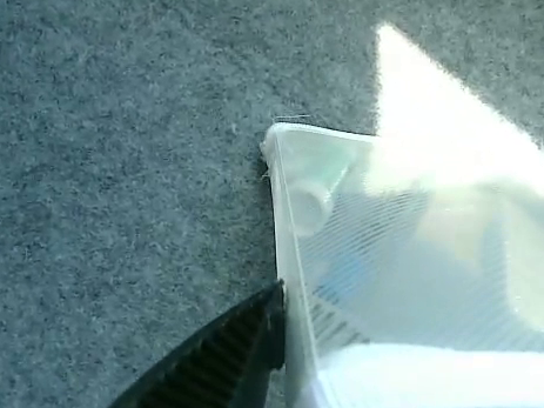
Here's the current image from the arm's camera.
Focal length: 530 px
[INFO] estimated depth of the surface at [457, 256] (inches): 10.0
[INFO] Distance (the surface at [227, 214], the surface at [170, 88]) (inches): 3.0
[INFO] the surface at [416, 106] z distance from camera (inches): 11.3
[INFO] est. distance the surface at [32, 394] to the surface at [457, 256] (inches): 8.5
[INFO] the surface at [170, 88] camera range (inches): 11.4
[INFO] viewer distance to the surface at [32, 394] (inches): 10.3
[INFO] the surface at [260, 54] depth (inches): 11.5
